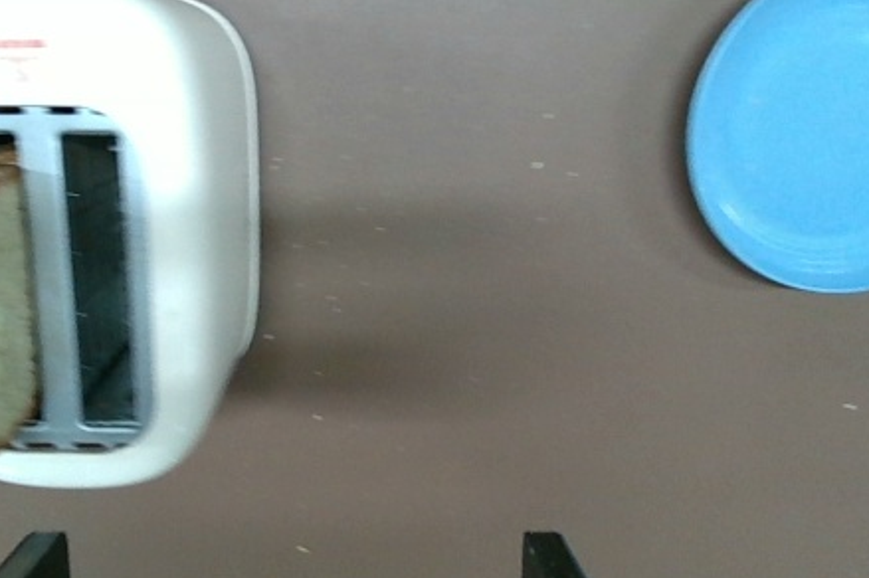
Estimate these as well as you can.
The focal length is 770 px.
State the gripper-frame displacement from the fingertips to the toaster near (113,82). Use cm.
Should be 8.1 centimeters to the left, 11.9 centimeters up and 14.5 centimeters forward.
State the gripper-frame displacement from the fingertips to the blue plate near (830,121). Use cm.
Should be 29.8 centimeters to the right, 11.8 centimeters up and 30.1 centimeters forward.
